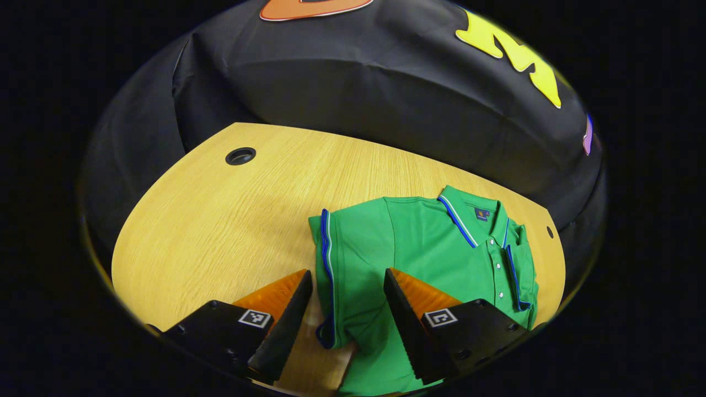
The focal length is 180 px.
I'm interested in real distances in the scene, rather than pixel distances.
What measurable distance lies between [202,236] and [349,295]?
6.53 inches

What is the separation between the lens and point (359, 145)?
1.044ft

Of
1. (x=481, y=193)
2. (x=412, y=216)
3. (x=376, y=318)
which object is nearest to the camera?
(x=376, y=318)

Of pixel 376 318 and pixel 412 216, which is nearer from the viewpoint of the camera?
pixel 376 318

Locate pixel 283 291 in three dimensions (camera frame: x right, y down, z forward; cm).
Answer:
(-4.7, 6.9, 10.1)

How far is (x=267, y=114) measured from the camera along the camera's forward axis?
0.323 m

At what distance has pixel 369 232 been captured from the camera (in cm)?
18.4

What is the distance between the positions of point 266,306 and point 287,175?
0.628 feet

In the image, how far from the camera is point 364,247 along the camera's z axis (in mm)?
170

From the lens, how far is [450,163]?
345mm

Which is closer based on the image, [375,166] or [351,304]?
[351,304]

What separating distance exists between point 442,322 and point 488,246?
0.201 m

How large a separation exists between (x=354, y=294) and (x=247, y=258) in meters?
0.104

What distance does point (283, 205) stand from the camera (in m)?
0.190

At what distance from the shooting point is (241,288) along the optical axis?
114 mm

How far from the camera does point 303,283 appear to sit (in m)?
0.116

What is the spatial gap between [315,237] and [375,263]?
0.213 feet

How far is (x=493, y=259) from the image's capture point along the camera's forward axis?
171mm

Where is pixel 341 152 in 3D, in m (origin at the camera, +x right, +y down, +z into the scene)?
(-0.017, -0.097, 0.290)

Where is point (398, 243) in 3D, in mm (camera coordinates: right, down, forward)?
(50, 50, 179)

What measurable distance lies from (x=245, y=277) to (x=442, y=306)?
155 millimetres

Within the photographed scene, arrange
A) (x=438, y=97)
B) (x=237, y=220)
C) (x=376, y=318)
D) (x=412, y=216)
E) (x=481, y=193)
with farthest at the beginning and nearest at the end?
(x=481, y=193) > (x=438, y=97) > (x=412, y=216) > (x=237, y=220) > (x=376, y=318)

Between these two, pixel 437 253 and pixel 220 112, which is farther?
pixel 220 112
